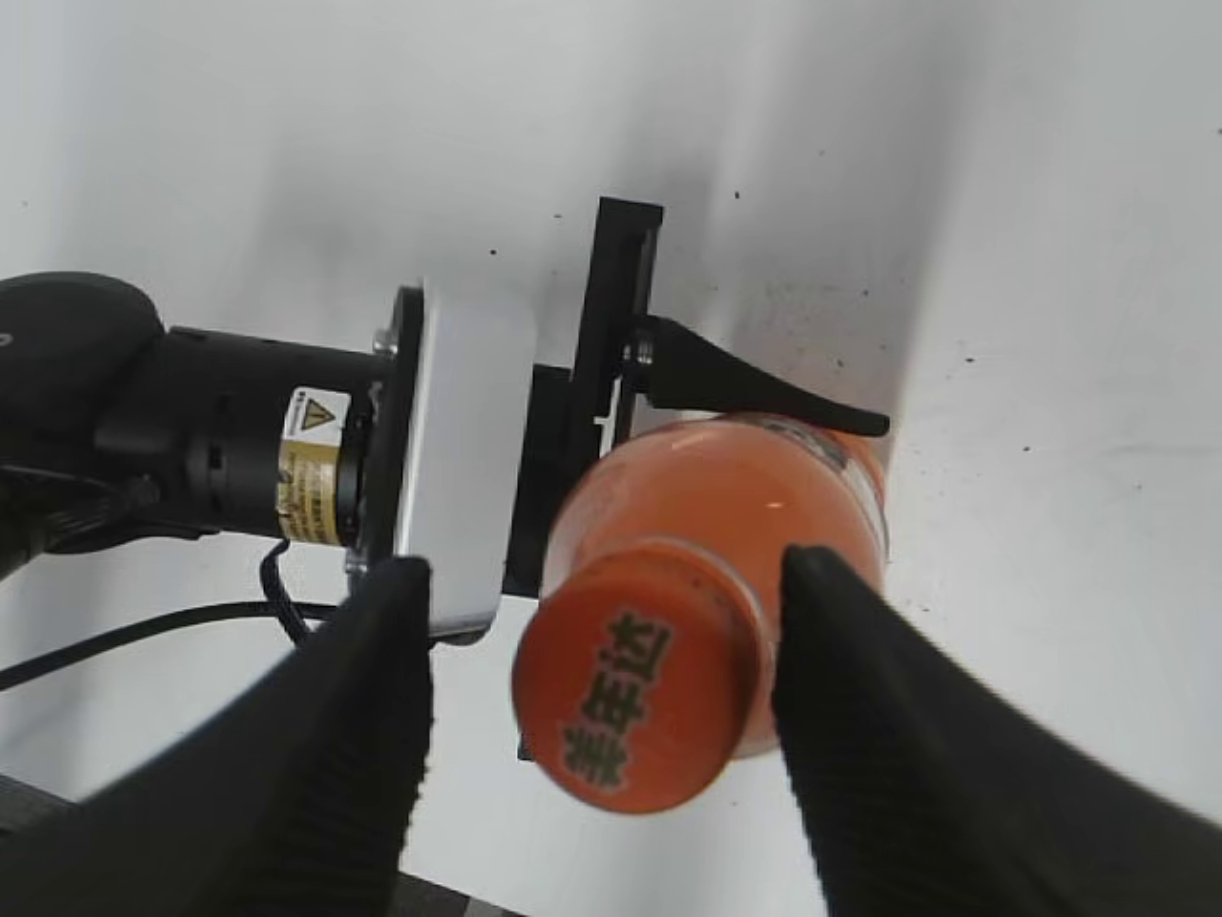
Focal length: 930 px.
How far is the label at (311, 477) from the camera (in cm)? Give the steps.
Real size ≈ 4.1 cm
Opposite edges: (307, 541), (317, 391)
Size in pixels = √((317 - 307)² + (541 - 391)²) = 150 px
Distance from the camera = focal length × real size / size in pixels = 930 × 4.1 / 150 = 25.4 cm
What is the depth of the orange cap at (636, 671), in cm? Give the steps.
Real size ≈ 3.2 cm
Opposite edges: (595, 805), (675, 548)
Size in pixels = √((675 - 595)² + (805 - 548)²) = 269 px
Distance from the camera = focal length × real size / size in pixels = 930 × 3.2 / 269 = 11.1 cm
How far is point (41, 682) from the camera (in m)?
0.459
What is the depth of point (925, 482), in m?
0.332
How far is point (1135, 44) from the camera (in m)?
0.297
